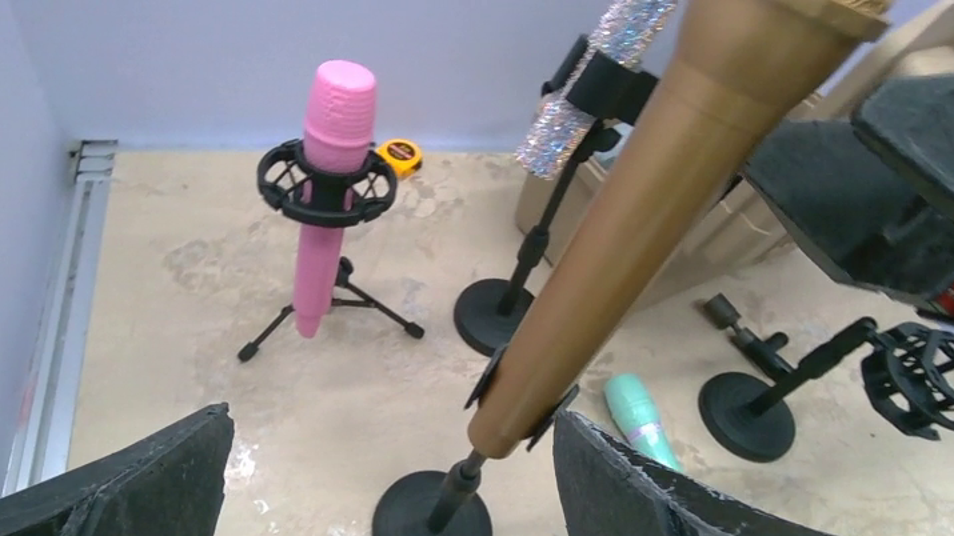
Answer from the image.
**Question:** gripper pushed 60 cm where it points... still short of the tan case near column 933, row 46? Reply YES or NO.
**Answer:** NO

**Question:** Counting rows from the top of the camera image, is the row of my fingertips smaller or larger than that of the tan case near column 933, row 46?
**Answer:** larger

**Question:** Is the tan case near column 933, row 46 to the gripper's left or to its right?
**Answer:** right

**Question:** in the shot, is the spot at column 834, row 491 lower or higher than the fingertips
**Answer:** lower

